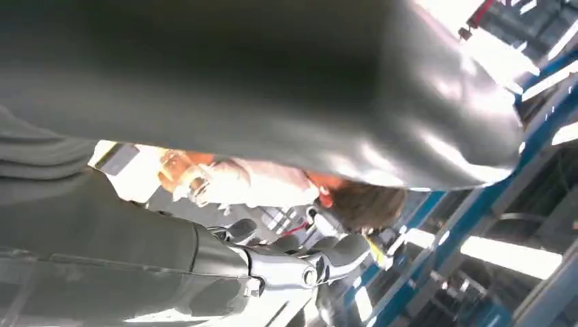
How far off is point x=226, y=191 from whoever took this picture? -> 70.4 centimetres
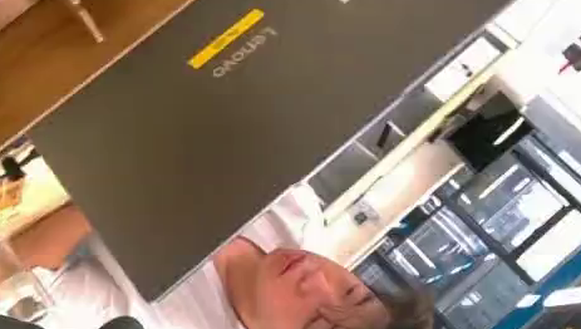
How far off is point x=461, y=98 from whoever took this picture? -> 284.3 centimetres
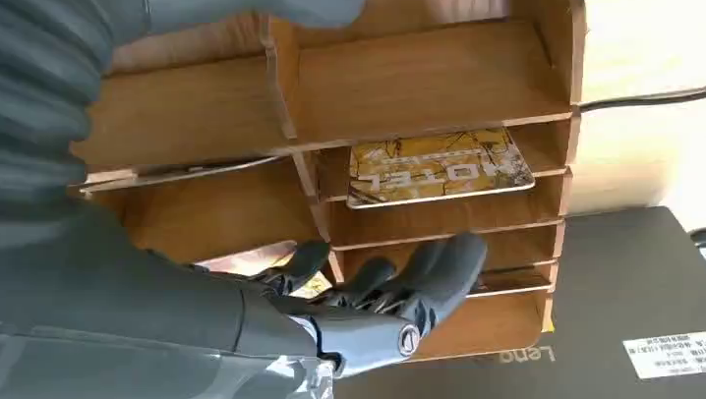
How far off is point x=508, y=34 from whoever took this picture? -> 16.8 centimetres
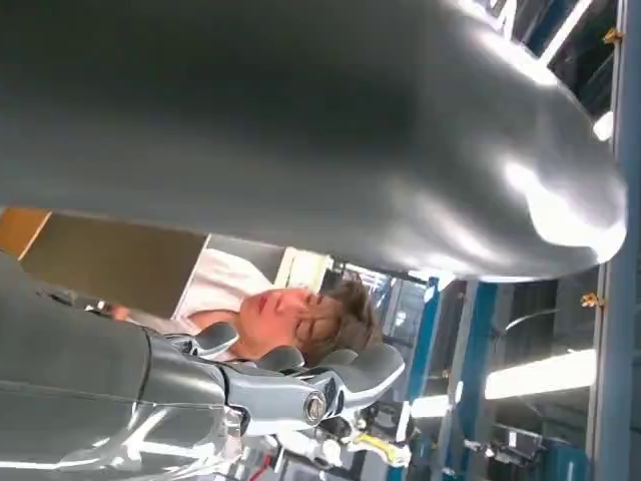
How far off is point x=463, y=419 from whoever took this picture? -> 368.3 centimetres
